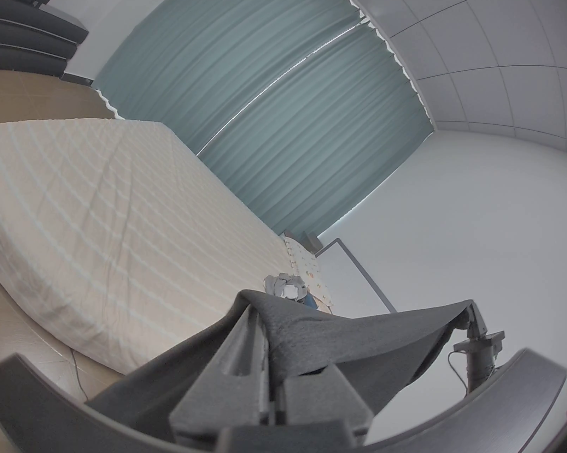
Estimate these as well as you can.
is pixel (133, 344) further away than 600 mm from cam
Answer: Nope
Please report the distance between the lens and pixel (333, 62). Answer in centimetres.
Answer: 146.5 cm
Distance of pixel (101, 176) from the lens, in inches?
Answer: 16.7 in
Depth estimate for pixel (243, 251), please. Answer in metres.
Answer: 1.016 m
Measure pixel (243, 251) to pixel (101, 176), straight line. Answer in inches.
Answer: 30.1 in
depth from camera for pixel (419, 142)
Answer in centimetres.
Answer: 200.8 cm
